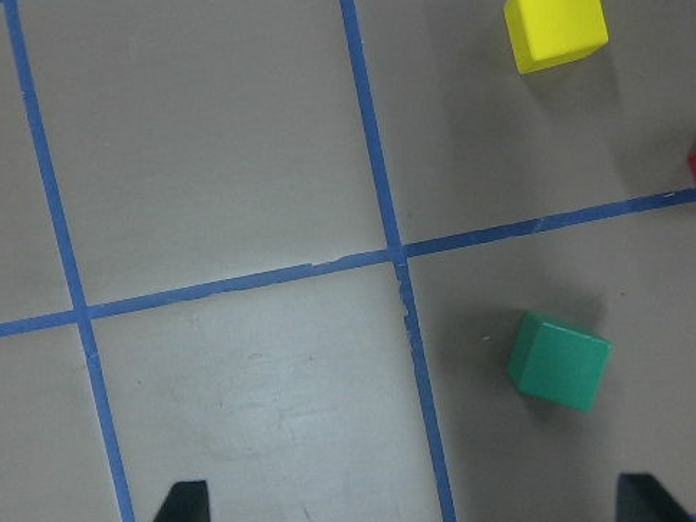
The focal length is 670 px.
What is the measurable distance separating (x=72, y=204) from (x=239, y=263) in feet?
0.423

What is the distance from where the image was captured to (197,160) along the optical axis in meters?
0.480

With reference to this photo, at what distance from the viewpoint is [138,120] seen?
0.480 meters

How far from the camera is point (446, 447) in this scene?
1.610 ft

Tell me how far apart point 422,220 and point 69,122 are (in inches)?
10.37

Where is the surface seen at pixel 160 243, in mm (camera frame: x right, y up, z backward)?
(-137, 13, -487)

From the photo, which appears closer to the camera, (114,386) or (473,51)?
(473,51)

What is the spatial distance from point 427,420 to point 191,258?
0.209 metres

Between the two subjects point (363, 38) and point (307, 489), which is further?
point (307, 489)

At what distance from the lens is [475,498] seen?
0.493 m

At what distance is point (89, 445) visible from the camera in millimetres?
504

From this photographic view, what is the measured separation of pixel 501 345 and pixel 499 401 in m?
0.041

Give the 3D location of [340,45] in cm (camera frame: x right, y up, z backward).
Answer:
(-0.6, 15.2, -46.8)

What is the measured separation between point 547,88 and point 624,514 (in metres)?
0.376

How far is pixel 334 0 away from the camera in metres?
0.465

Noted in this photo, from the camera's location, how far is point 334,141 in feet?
1.556

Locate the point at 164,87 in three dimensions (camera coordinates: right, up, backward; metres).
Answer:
(-0.131, 0.124, -0.477)

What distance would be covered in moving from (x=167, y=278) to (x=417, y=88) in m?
0.226

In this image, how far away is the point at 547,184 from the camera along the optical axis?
47.0 cm

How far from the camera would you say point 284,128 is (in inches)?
18.71
